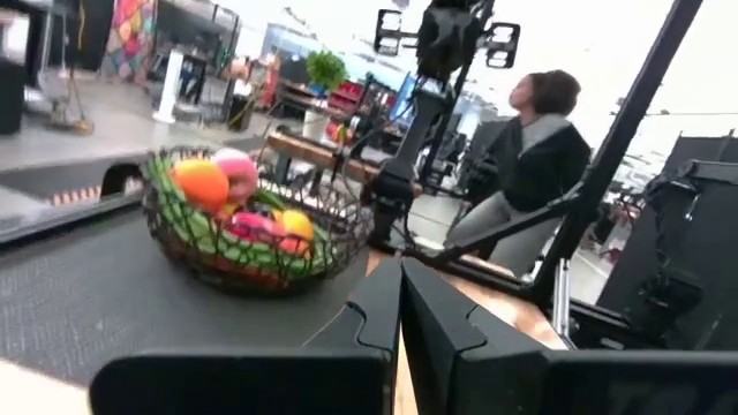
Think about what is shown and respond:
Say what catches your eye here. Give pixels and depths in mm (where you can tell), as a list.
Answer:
- basket [248, 226]: 451 mm
- person [536, 151]

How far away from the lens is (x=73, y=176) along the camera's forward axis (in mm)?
2533

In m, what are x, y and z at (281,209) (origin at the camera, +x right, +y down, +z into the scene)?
(-0.148, -0.002, 0.617)

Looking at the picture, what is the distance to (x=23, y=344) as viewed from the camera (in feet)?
0.941

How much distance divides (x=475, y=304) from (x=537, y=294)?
2.537 feet

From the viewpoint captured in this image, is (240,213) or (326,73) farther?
(326,73)

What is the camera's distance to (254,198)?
0.622m

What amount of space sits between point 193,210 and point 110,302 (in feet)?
0.400

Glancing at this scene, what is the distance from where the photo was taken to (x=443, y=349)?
65mm

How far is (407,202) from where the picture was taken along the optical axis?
747 mm

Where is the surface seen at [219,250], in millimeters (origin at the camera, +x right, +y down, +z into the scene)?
(-173, 46, 424)

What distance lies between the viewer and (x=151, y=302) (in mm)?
379

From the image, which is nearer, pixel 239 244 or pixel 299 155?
pixel 239 244

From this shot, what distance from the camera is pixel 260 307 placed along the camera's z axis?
0.437m

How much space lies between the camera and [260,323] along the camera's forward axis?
1.344 feet

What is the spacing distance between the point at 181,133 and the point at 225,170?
468.3 cm

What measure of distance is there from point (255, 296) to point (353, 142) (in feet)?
4.821
